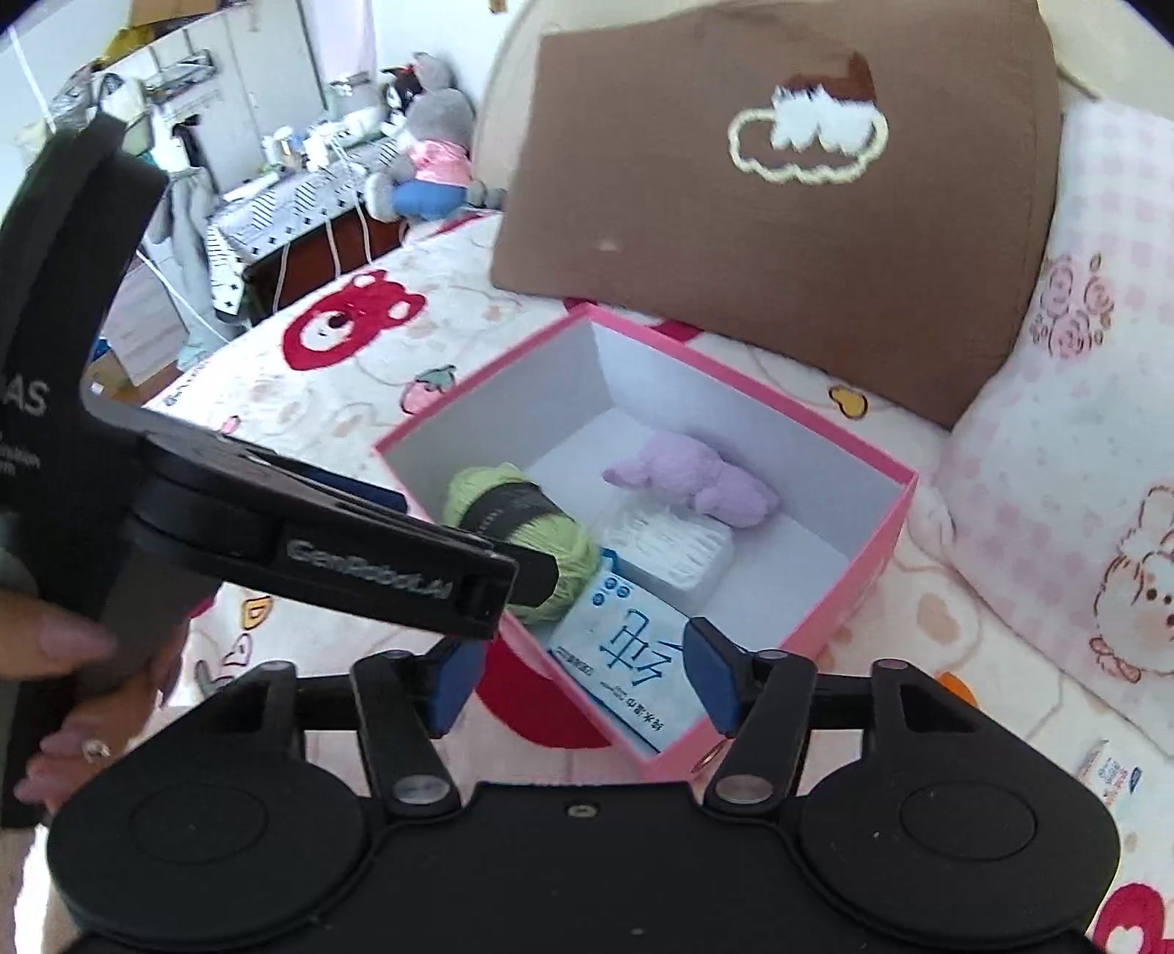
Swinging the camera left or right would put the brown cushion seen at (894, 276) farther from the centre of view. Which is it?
Left.

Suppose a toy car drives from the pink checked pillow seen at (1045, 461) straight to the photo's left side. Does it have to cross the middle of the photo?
Yes.

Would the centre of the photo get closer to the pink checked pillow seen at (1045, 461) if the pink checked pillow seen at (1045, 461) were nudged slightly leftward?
Yes.

